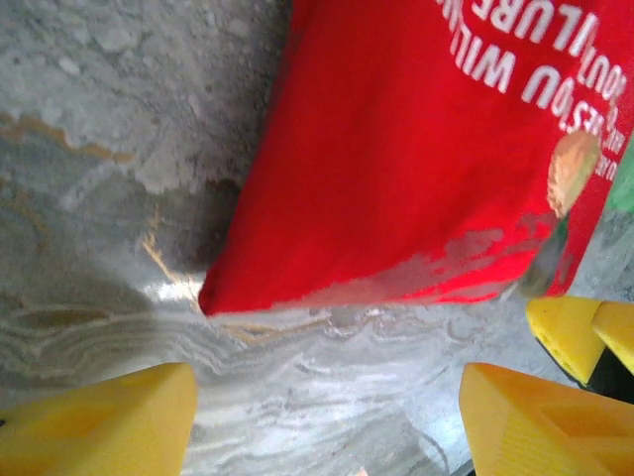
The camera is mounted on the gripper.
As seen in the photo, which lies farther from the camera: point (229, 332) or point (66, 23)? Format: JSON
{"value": "point (229, 332)"}

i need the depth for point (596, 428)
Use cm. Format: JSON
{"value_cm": 6.8}

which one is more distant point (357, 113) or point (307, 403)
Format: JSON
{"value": "point (307, 403)"}

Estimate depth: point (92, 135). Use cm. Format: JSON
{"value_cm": 6.9}

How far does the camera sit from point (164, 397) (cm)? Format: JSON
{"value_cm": 7.8}

